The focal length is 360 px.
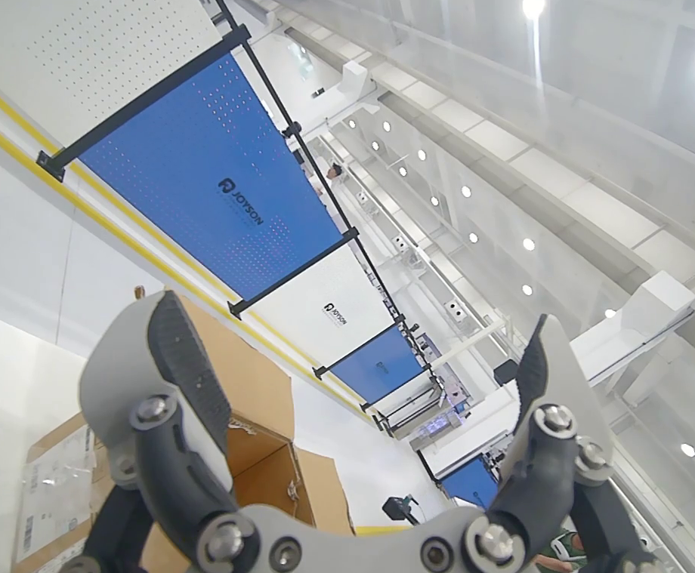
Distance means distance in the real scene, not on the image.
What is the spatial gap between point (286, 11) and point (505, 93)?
18.983 feet

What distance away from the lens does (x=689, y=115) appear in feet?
10.519

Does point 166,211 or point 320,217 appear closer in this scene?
point 166,211

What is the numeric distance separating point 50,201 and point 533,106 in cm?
550.7

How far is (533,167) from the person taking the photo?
5.055 meters

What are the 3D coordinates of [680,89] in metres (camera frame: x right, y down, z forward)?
(3.153, -1.890, 3.146)

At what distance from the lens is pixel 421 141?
728.9cm

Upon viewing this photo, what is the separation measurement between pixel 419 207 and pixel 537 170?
2936 mm

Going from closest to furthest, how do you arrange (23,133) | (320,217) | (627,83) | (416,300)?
(23,133) → (320,217) → (627,83) → (416,300)

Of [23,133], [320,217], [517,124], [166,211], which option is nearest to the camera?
[23,133]

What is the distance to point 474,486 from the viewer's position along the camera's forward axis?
5468mm

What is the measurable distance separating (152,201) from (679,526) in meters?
8.580

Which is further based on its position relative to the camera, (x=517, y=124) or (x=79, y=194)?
(x=517, y=124)

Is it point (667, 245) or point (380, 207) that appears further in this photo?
point (380, 207)

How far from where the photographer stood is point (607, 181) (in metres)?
4.423

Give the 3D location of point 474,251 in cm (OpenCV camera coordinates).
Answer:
(261.1, -71.5, 737.6)

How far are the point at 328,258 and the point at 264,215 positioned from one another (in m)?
0.672

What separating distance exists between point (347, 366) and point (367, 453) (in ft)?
3.203

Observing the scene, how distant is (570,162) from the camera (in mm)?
4828

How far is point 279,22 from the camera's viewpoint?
807.3 centimetres

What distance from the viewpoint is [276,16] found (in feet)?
26.555

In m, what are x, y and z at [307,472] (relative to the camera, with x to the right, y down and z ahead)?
(-0.064, 0.302, 0.571)

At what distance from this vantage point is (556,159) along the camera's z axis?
16.329 feet
